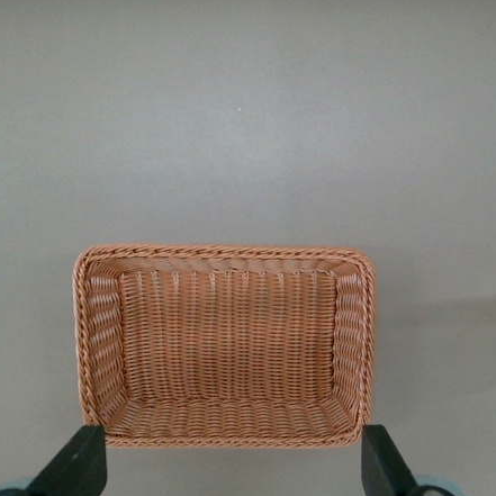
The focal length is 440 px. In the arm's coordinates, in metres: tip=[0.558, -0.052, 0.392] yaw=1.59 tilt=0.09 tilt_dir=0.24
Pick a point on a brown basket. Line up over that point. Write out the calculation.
Brown basket: pixel (230, 346)
Where the gripper would land: (247, 268)
Gap right in the image ≈ -0.026 m
Gap up in the image ≈ -0.106 m
Image right, in the arm's axes = (cos(yaw), sin(yaw)) = (cos(1.59), sin(1.59)) = (-0.019, 1.000)
Image up, in the arm's axes = (-sin(yaw), cos(yaw)) = (-1.000, -0.019)
Move = gap right * image right + gap up * image up = -0.026 * (-0.019, 1.000) + (-0.106) * (-1.000, -0.019) = (0.106, -0.024) m
Target = tip + move = (0.558, -0.052) + (0.106, -0.024) = (0.664, -0.076) m
Distance to move = sqrt(0.106^2 + (-0.024)^2) = 0.109 m
Lined up to begin with (within 0.02 m)? 0.109 >= 0.02, so no
